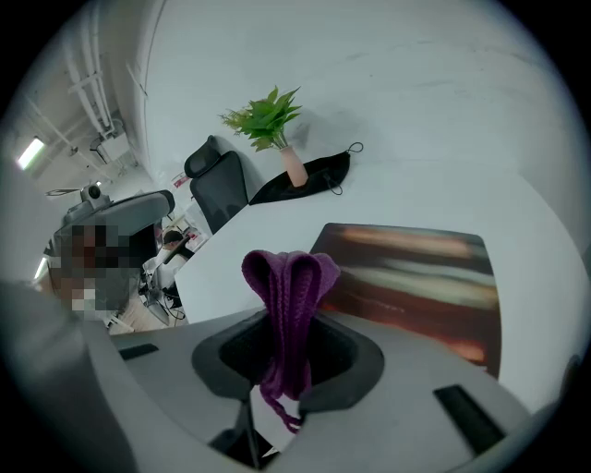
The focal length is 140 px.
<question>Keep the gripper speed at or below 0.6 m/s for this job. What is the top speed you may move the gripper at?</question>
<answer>The gripper may move at no more than 0.6 m/s.</answer>
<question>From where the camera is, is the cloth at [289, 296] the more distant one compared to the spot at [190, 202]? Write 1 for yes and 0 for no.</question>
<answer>0</answer>
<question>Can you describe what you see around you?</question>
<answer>A purple fabric item is held between the dark jaws of the gripper above a white table. On the table are a dark mat with streaks of brown and orange, and a vase of green leaves beside a black fabric item. An office area with a black chair and ceiling pipes is visible to the left.</answer>
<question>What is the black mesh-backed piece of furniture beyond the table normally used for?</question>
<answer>Sitting on</answer>
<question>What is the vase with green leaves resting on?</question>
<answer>A black fabric item</answer>
